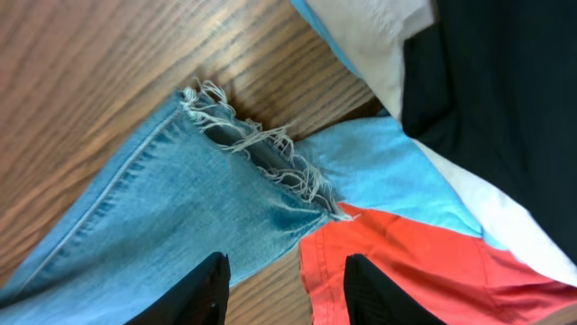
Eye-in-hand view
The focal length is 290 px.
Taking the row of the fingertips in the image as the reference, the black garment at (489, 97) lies above it.
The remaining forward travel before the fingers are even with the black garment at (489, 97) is 7 cm.
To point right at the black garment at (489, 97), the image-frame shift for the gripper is up.
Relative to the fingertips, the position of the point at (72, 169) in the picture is higher.
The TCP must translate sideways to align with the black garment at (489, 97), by 10 cm to the right.
